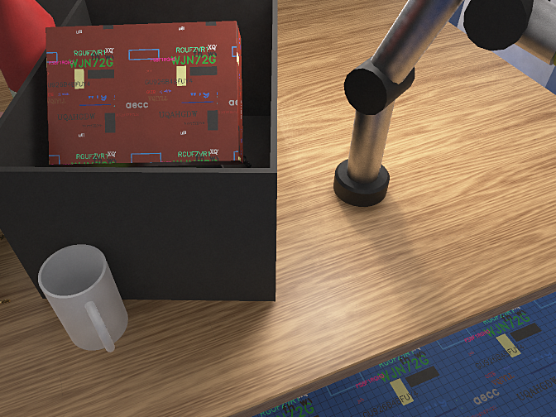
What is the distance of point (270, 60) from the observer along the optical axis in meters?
0.811

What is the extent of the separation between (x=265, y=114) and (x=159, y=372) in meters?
0.503

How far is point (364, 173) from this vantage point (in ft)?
2.322

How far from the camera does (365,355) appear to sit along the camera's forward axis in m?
0.573

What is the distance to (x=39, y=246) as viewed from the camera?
21.35 inches

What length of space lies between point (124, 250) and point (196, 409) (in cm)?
19.1

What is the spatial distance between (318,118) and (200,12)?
27.6cm

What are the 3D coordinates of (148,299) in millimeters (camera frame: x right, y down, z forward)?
(-166, 116, 619)

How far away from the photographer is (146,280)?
58.9cm

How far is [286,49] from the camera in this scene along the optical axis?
1065mm

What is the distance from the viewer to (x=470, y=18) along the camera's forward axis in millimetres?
512

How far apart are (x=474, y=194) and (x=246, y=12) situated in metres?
0.447

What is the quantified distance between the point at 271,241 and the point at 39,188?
0.799 ft

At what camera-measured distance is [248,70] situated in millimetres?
824

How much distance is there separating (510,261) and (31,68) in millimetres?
693

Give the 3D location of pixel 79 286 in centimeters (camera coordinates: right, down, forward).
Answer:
(-24.0, 9.4, 58.2)

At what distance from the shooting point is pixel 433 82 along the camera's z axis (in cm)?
97.7

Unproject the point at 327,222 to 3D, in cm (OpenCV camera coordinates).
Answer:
(7.1, 2.1, 71.6)
